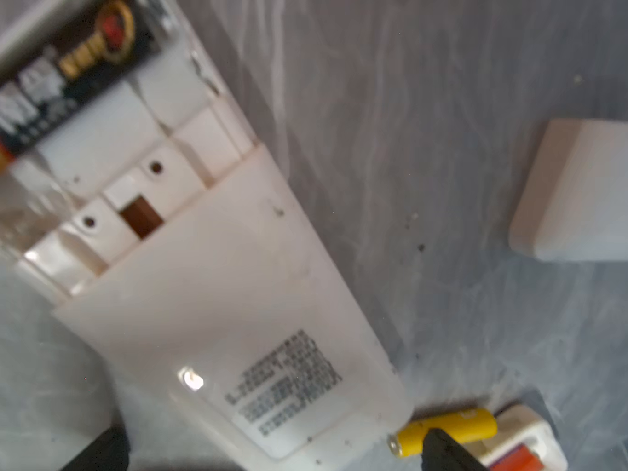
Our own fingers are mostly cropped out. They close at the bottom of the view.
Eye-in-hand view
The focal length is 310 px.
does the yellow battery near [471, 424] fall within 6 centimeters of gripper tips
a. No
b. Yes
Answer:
a. No
